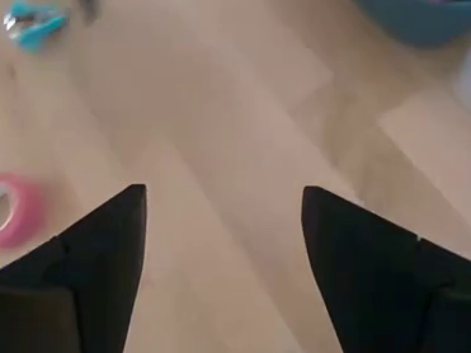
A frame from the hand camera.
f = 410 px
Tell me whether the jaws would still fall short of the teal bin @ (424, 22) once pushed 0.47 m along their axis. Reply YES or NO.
NO.
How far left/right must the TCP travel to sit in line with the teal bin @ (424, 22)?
Right: 0.149 m.
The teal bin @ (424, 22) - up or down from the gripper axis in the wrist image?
Up.
